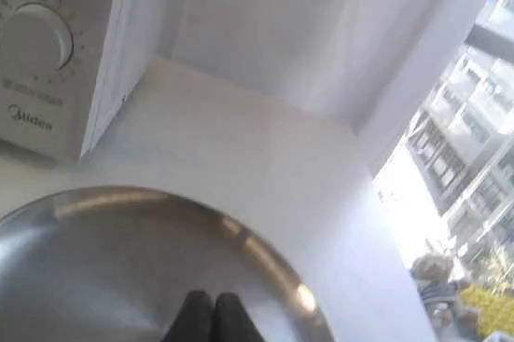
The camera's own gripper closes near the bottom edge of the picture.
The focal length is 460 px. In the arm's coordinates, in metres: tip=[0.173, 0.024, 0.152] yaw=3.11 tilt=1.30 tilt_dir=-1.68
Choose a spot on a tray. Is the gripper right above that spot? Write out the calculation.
Tray: pixel (58, 280)
Where the gripper would land: below the image
Error right in the image: about -0.060 m
Error up in the image: about 0.138 m
Image right, in the arm's axes = (cos(yaw), sin(yaw)) = (cos(3.11), sin(3.11)) = (-1.000, 0.032)
Image up, in the arm's axes = (-sin(yaw), cos(yaw)) = (-0.032, -1.000)
Move = error right * image right + error up * image up = -0.060 * (-1.000, 0.032) + 0.138 * (-0.032, -1.000) = (0.056, -0.140) m
New position = tip + move = (0.173, 0.024) + (0.056, -0.140) = (0.229, -0.116) m
Length of the move = sqrt(0.056^2 + (-0.140)^2) = 0.151 m
Lined up (within 0.02 m)? 0.151 >= 0.02, so no
